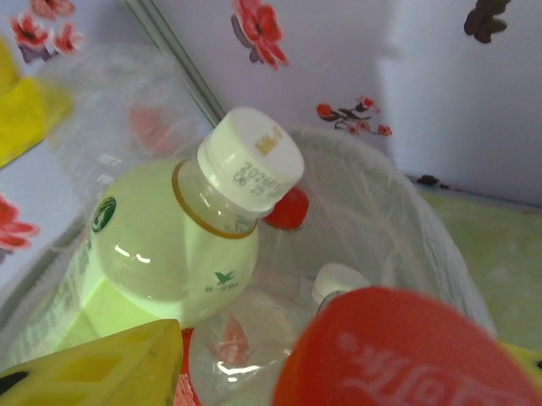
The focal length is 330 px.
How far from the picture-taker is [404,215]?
0.125 m

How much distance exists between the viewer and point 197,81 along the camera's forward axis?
60.5cm

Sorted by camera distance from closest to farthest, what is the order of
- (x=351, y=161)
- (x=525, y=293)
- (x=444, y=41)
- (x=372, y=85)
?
(x=351, y=161)
(x=444, y=41)
(x=525, y=293)
(x=372, y=85)

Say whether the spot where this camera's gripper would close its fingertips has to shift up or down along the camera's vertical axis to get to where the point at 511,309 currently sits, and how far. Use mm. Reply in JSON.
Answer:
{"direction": "down", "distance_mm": 71}

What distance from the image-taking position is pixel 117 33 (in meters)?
0.513

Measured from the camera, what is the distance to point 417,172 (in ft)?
1.553

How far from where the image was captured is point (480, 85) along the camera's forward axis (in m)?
0.326

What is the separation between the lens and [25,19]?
1.415ft

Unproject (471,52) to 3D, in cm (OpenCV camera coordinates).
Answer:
(18.6, -14.3, 30.6)

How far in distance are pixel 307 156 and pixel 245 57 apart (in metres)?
0.376

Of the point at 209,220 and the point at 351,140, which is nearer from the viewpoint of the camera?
the point at 209,220

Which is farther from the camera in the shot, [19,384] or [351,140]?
[351,140]

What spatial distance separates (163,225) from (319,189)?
0.341 feet

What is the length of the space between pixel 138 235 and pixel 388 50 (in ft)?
1.146

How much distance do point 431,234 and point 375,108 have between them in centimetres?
35.1

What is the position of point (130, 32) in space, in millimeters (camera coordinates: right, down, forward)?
(-230, -276, 526)

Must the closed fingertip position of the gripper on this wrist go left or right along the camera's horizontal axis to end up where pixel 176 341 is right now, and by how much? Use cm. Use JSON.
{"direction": "left", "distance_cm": 2.8}

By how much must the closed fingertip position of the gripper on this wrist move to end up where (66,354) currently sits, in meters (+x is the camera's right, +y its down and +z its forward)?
(-0.047, -0.004, -0.022)

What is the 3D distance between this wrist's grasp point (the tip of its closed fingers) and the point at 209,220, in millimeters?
40

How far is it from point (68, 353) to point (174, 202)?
4.8 cm

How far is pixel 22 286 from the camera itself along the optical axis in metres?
0.212

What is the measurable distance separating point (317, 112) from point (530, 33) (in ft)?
0.896

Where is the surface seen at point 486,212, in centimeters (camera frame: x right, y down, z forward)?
(26.2, 1.1, 40.1)

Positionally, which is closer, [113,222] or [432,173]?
[113,222]

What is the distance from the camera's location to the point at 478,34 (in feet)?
0.956

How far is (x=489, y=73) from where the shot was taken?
1.022 ft

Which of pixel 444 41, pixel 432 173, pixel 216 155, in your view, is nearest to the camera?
pixel 216 155
